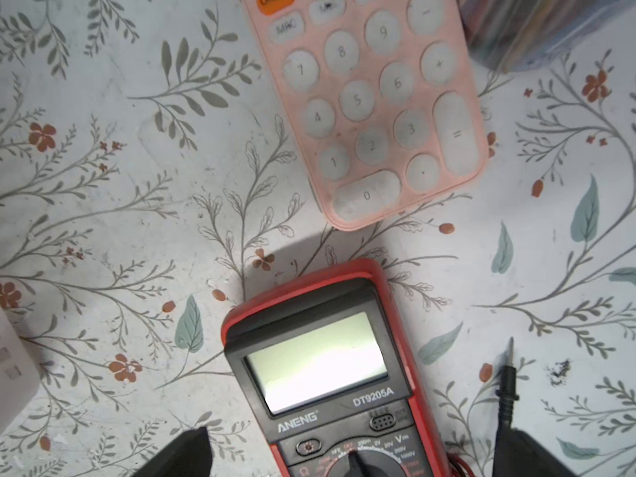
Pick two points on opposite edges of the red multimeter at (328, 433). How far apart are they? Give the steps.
Actual size ≈ 8.3 cm
Edges: (273, 455), (424, 397)
Apparent size = √((424 − 273)² + (455 − 397)²) = 162 px
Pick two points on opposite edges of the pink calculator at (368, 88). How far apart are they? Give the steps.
Actual size ≈ 9.0 cm
Edges: (288, 119), (467, 51)
Apparent size = √((467 − 288)² + (119 − 51)²) = 191 px
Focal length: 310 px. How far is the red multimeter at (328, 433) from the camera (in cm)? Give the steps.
Distance from the camera = focal length × actual size / apparent size = 310 × 8.3 / 162 = 15.9 cm
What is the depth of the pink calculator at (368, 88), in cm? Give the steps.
Distance from the camera = focal length × actual size / apparent size = 310 × 9.0 / 191 = 14.6 cm
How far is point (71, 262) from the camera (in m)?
0.178
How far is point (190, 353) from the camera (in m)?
0.189
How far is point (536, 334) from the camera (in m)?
0.182
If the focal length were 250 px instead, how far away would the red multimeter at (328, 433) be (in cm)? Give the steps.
Distance from the camera = focal length × actual size / apparent size = 250 × 8.3 / 162 = 12.8 cm
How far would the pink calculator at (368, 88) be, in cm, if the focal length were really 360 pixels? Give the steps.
Distance from the camera = focal length × actual size / apparent size = 360 × 9.0 / 191 = 17.0 cm
